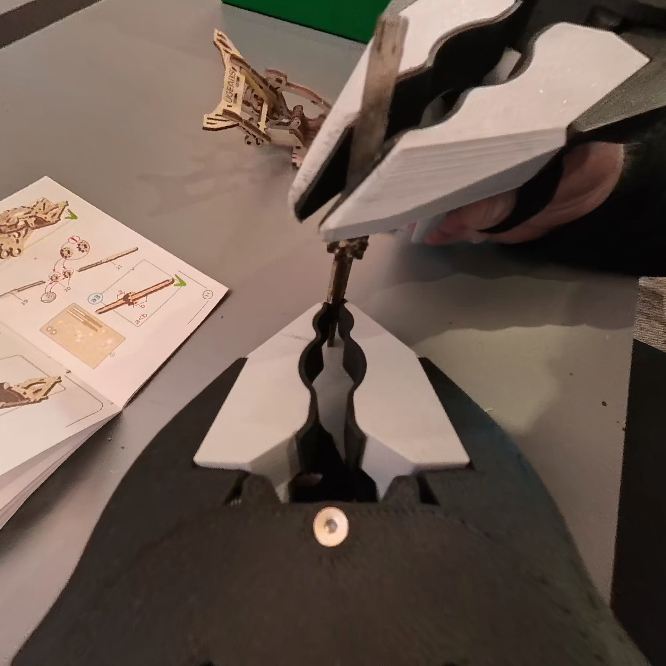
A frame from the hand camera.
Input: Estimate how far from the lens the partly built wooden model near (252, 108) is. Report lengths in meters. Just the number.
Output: 0.200
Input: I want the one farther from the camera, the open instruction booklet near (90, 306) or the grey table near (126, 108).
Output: grey table
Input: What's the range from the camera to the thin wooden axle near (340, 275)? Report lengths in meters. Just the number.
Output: 0.109
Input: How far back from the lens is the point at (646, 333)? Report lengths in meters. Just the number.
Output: 0.992
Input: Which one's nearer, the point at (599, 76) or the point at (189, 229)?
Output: point at (599, 76)
